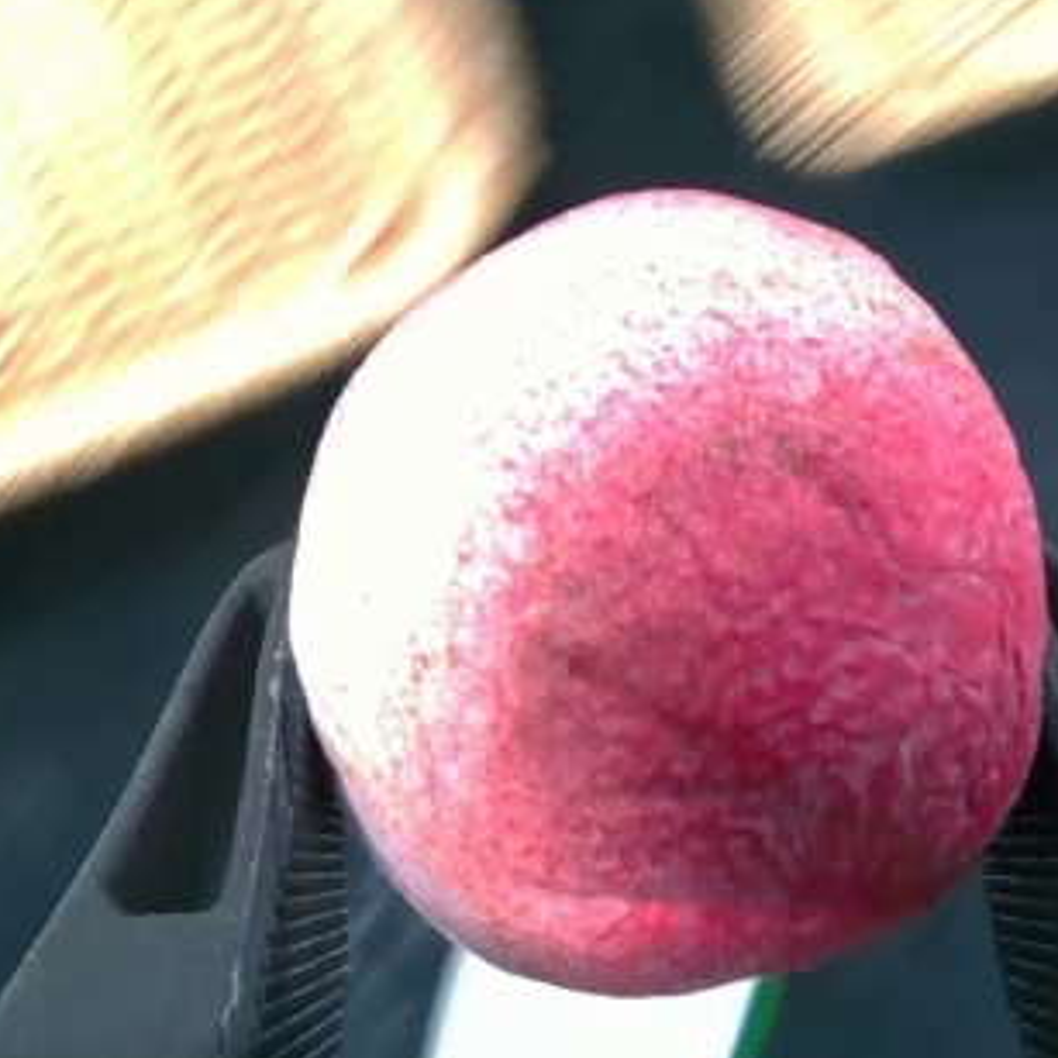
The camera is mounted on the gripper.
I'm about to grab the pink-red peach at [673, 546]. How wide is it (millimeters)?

63 mm

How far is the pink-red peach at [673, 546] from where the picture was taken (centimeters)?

8 cm

